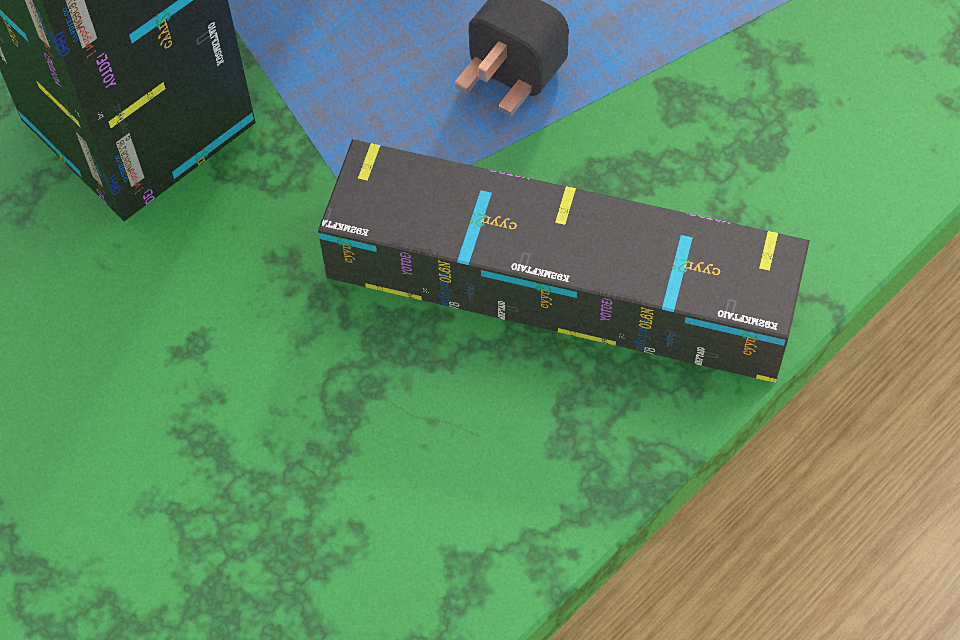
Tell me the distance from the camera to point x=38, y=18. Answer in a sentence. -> Relative to the camera, point x=38, y=18 sits at a depth of 60.9 centimetres.
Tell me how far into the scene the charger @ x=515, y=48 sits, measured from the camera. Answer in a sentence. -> The z-distance from the camera to the charger @ x=515, y=48 is 71.7 centimetres.
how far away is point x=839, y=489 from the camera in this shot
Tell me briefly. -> The depth at point x=839, y=489 is 154.3 centimetres.
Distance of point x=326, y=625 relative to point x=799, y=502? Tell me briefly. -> The straight-line distance between point x=799, y=502 and point x=326, y=625 is 96.8 centimetres.
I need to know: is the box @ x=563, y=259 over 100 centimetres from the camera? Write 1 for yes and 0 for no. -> 0
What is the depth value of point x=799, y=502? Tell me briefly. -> The camera is separated from point x=799, y=502 by 153.7 centimetres.
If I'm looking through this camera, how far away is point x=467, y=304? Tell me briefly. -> The range from the camera to point x=467, y=304 is 68.7 centimetres.
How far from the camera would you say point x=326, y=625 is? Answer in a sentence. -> From where the picture was taken, point x=326, y=625 is about 63.1 centimetres away.
